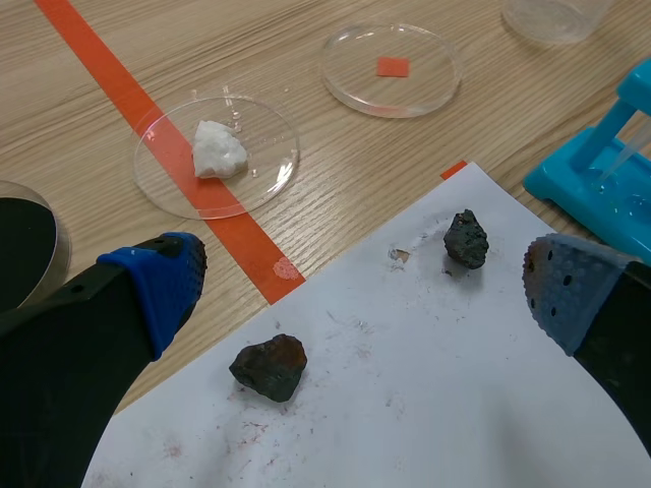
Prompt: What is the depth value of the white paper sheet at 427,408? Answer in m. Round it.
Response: 0.16 m

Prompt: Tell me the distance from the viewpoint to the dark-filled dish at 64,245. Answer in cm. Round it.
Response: 19 cm

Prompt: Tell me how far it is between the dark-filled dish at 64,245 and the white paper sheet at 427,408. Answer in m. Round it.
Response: 0.18 m

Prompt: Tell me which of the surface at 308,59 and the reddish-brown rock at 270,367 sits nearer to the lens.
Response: the reddish-brown rock at 270,367

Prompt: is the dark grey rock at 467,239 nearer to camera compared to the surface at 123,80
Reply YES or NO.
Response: YES

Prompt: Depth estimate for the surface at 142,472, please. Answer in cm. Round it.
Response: 14 cm

